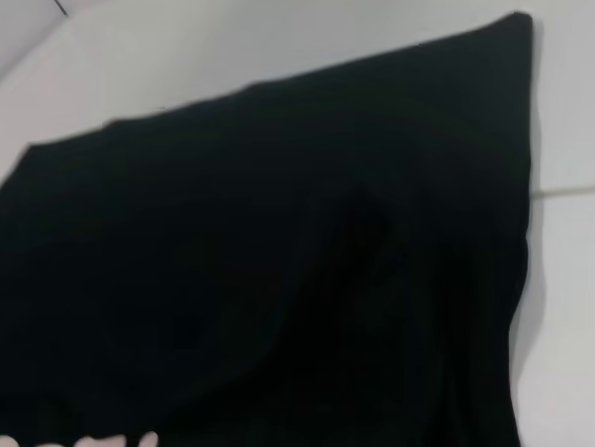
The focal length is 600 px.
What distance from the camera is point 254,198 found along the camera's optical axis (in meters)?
0.423

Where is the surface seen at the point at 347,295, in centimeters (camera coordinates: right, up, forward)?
(2.7, -3.9, 32.2)

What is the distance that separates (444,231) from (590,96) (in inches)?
5.15

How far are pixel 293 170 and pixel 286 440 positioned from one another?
0.206 m

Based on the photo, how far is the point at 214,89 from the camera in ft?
1.952

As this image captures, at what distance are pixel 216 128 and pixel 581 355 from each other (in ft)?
1.187

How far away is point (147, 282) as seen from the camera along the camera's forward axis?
1.322 feet

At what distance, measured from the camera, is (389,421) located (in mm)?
260

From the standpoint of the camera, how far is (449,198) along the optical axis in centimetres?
34.2

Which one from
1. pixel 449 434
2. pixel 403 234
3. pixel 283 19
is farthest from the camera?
pixel 283 19

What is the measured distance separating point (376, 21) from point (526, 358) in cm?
38.9

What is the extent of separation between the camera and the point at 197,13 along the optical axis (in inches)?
31.09

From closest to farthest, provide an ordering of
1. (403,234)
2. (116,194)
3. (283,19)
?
(403,234) → (116,194) → (283,19)

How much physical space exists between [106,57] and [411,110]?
532 millimetres

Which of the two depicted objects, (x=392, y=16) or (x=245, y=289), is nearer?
(x=245, y=289)

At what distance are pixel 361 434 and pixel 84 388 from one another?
178 millimetres

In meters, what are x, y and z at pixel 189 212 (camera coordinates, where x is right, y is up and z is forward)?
(-0.080, 0.008, 0.444)

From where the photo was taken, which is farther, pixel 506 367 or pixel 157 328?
pixel 157 328

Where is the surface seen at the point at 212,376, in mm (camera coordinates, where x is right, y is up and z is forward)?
(-45, -81, 319)

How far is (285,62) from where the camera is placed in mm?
573

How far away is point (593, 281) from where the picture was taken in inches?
10.65

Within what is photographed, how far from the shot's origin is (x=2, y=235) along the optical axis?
538 millimetres

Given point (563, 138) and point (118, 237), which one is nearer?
point (563, 138)
